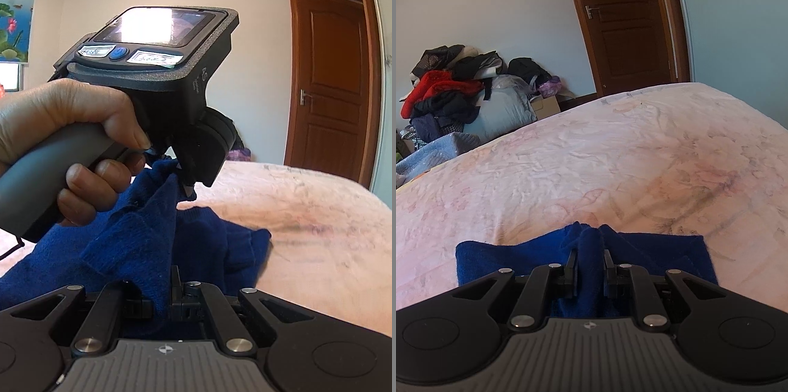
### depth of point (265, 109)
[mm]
2335 millimeters

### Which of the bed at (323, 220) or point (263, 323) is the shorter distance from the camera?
Point (263, 323)

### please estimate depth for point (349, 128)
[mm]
2137 millimeters

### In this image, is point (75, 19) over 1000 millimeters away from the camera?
Yes

